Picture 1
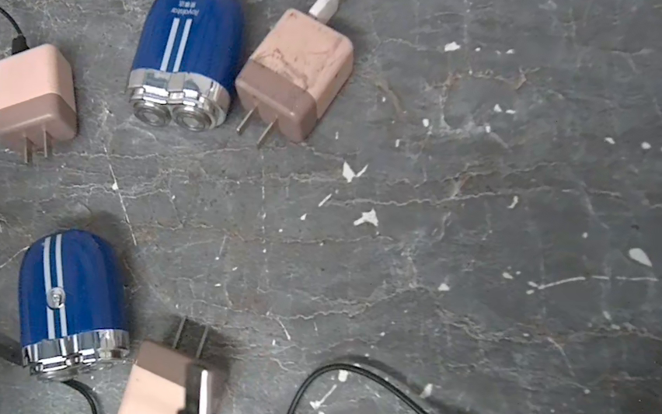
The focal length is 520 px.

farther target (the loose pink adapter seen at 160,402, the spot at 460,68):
the spot at 460,68
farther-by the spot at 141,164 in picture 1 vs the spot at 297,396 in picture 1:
45 mm
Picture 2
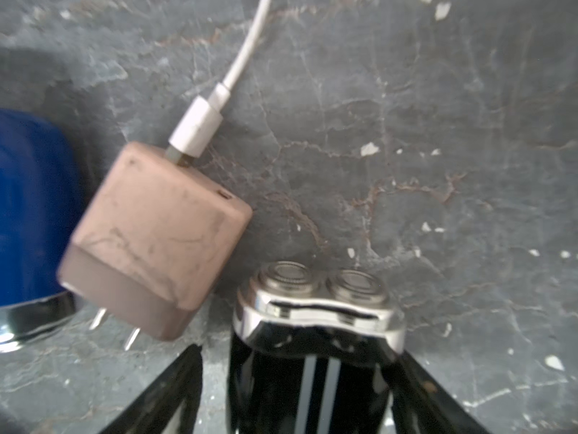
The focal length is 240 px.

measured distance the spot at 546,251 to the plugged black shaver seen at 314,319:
105 mm
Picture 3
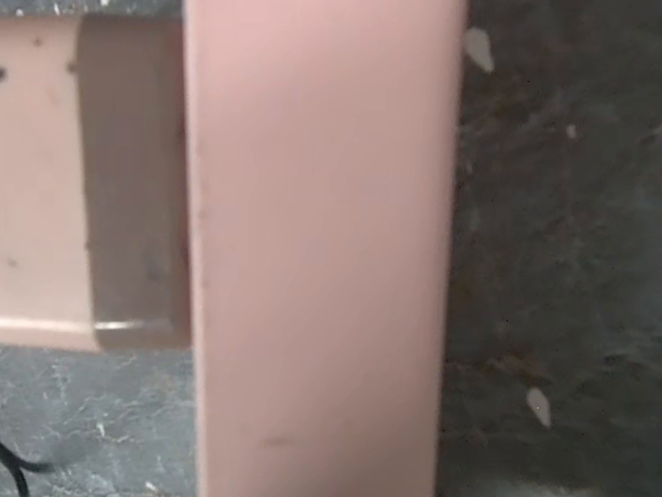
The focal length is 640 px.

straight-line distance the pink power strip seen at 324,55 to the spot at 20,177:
39 mm
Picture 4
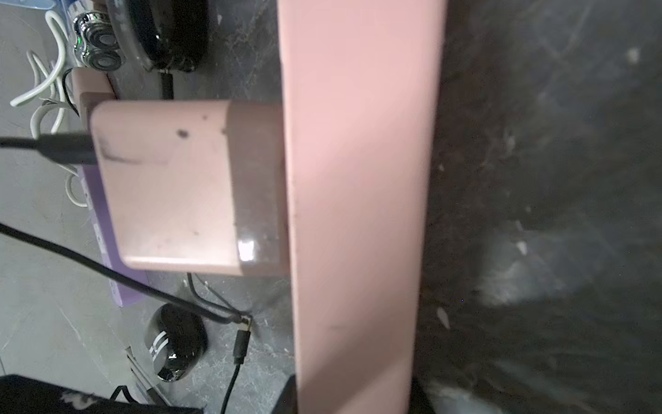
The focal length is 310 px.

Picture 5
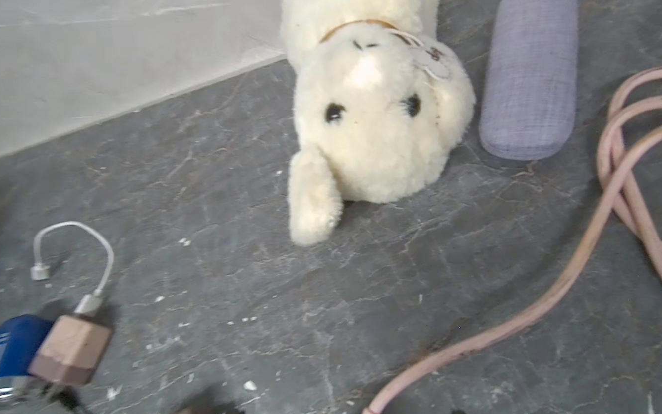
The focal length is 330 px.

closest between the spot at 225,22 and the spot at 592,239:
the spot at 592,239
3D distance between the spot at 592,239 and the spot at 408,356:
128 mm
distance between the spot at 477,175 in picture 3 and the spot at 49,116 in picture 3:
67 mm
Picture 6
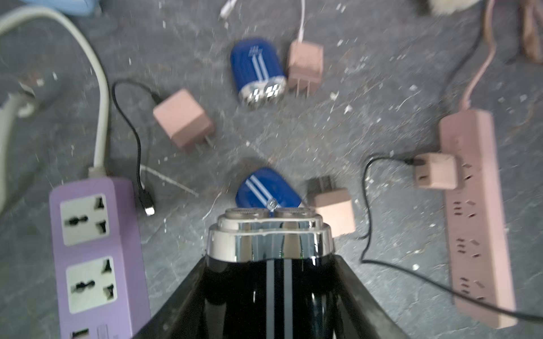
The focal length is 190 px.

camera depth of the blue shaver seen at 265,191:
185 mm
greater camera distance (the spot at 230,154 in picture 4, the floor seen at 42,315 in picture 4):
the floor seen at 42,315 in picture 4
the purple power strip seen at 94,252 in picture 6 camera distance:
157 mm
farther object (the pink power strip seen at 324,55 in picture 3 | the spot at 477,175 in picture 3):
the spot at 477,175 in picture 3
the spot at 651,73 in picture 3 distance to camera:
91 mm
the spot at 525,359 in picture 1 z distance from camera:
249 mm
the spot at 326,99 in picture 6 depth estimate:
246 mm
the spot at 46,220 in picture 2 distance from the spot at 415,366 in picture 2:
124 mm
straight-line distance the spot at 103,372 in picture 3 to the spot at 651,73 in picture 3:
144 mm
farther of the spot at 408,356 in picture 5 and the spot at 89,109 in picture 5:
the spot at 89,109 in picture 5
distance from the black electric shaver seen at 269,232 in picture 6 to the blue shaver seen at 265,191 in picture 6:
116 mm
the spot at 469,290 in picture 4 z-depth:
87 mm
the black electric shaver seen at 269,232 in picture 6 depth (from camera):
69 mm
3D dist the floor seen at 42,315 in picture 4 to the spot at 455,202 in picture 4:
846 mm
